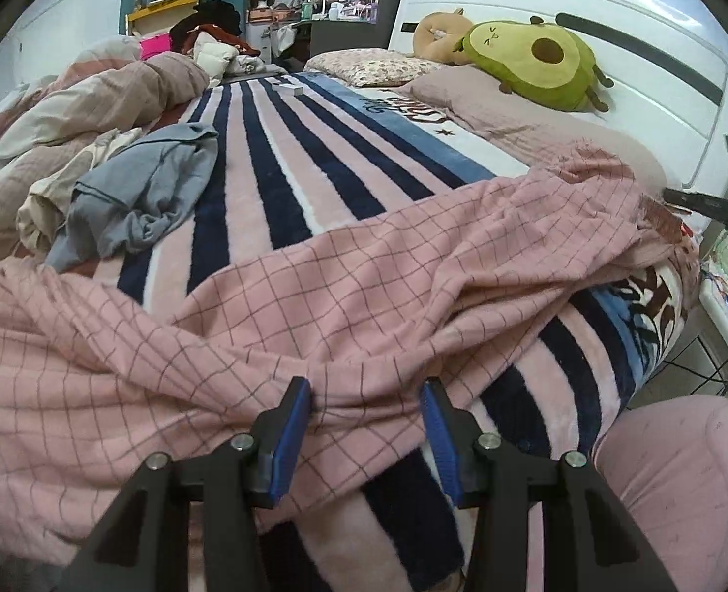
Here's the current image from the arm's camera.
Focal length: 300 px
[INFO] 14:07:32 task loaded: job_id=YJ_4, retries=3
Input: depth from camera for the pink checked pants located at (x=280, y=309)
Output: Looks like 15.7 centimetres.
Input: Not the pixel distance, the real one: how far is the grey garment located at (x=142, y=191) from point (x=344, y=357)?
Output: Best guess: 25.1 centimetres.
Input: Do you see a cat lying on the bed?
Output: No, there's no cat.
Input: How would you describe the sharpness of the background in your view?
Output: Somewhat soft and grainy.
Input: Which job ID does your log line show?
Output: The job ID in the log line is YJ_4.
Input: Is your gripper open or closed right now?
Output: Your gripper is open.
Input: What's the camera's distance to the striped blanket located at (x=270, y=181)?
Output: About 30.4 centimetres.
